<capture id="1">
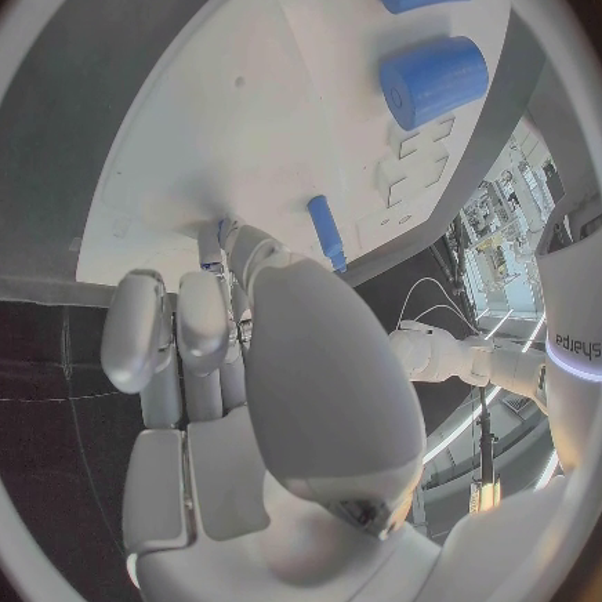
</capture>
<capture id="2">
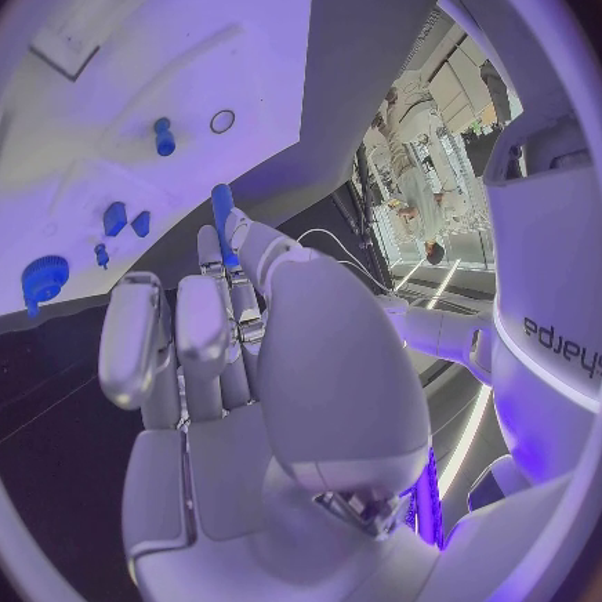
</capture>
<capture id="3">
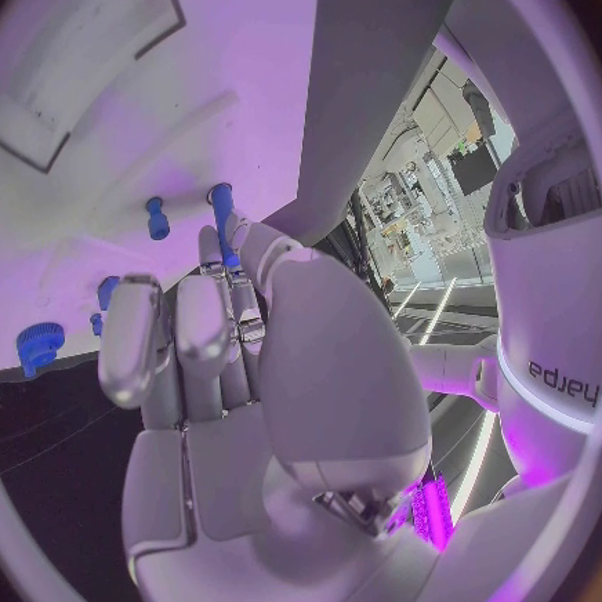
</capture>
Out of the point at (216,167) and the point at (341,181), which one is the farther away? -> the point at (341,181)
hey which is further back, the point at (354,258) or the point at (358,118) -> the point at (354,258)
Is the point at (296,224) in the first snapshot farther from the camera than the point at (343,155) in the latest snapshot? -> no
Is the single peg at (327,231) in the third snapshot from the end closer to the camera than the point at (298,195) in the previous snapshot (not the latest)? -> yes
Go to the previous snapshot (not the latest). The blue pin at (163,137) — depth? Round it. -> around 8 cm
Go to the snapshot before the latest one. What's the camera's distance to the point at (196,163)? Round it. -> around 15 cm
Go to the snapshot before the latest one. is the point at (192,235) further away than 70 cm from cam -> no
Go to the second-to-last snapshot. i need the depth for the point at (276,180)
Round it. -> around 31 cm
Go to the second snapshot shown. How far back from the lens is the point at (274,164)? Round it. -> around 25 cm
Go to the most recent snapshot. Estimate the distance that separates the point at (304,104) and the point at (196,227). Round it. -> around 13 cm
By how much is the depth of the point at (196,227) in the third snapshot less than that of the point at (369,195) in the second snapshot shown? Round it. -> 45 cm
